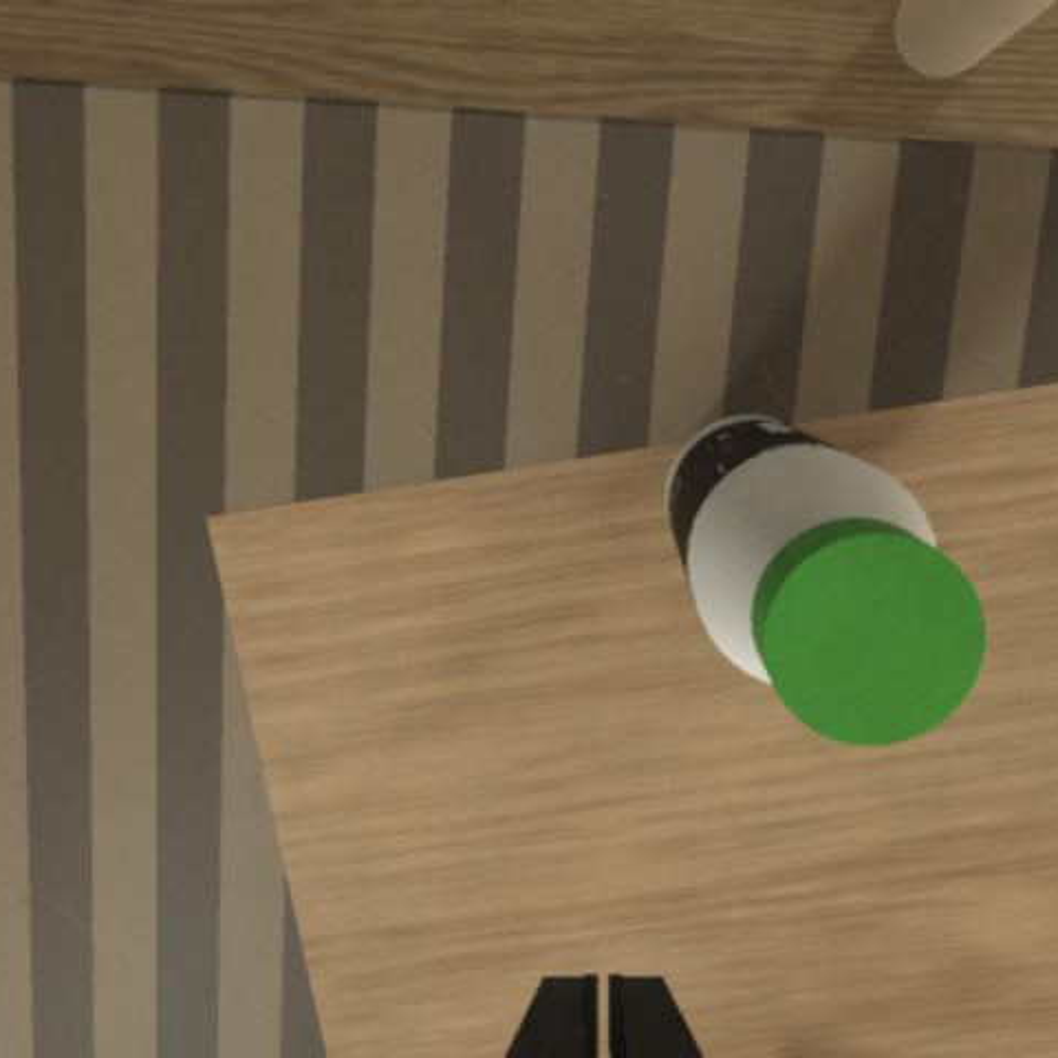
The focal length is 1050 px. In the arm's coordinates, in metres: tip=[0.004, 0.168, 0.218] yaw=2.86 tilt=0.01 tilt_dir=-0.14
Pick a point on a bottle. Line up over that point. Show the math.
Bottle: at (832, 591)
Spot straight below the gripper: (608, 566)
Offset right in the picture: about 0.031 m
Offset up in the picture: about 0.027 m (measured in the arm's xy plane; from this camera angle, the point appears below the landing spot)
Picture right, in the arm's axes = (cos(yaw), sin(yaw)) = (cos(2.86), sin(2.86)) = (-0.961, 0.278)
Picture up, in the arm's axes = (-sin(yaw), cos(yaw)) = (-0.278, -0.961)
Move = offset right * picture right + offset up * picture up = 0.031 * (-0.961, 0.278) + 0.027 * (-0.278, -0.961) = (-0.037, -0.017) m
New position = tip + move = (0.004, 0.168) + (-0.037, -0.017) = (-0.033, 0.151) m
Distance to move = sqrt((-0.037)^2 + (-0.017)^2) = 0.041 m
Already lined up (within 0.02 m)? 0.041 >= 0.02, so no
